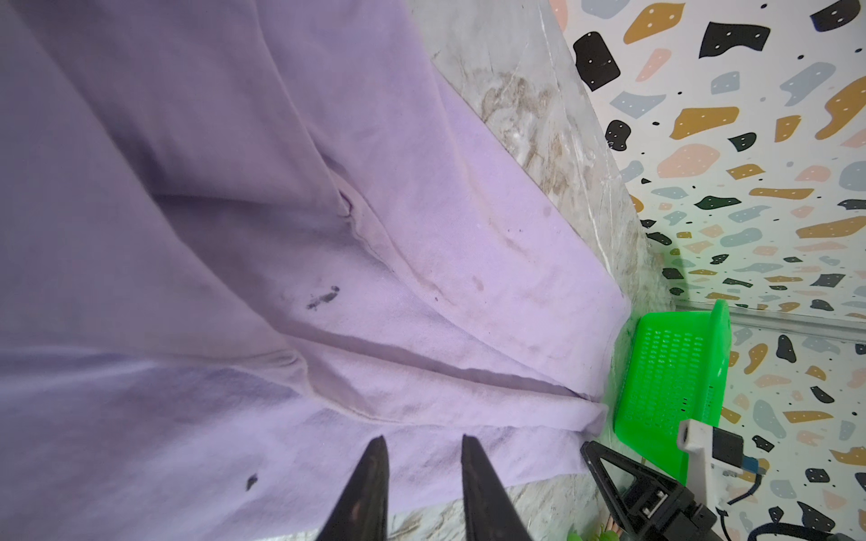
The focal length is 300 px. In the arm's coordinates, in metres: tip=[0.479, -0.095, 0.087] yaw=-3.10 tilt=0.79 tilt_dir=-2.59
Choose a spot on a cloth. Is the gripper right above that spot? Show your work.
Cloth: pixel (293, 271)
Spot straight below the gripper: (326, 384)
Error right in the picture ≈ -0.012 m
Error up in the picture ≈ 0.051 m
Picture right, in the arm's axes = (cos(yaw), sin(yaw)) = (cos(-3.10), sin(-3.10)) = (-0.999, -0.042)
Picture up, in the arm's axes = (-sin(yaw), cos(yaw)) = (0.042, -0.999)
Move = error right × picture right + error up × picture up = -0.012 × (-0.999, -0.042) + 0.051 × (0.042, -0.999) = (0.014, -0.050) m
New position = tip + move = (0.479, -0.095) + (0.014, -0.050) = (0.493, -0.145) m
Length of the move = √(0.014² + (-0.050)²) = 0.052 m
Lined up (within 0.02 m)? 0.052 ≥ 0.02, so no
